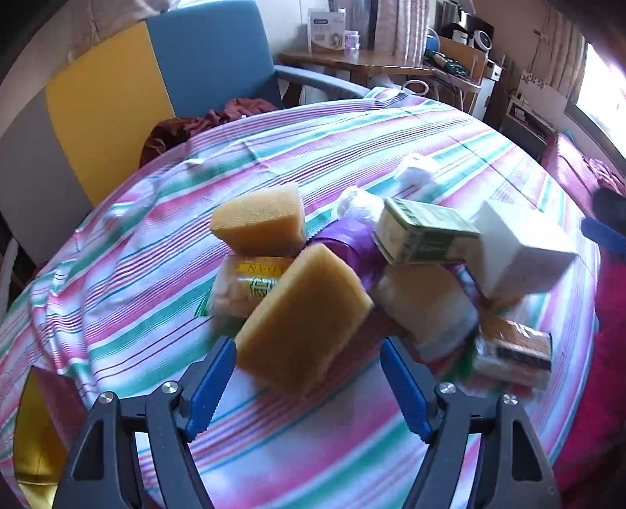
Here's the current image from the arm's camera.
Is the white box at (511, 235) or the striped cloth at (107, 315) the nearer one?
The white box.
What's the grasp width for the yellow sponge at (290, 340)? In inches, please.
Approx. 1.9 inches.
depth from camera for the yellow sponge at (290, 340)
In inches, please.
Approx. 4.8 inches.
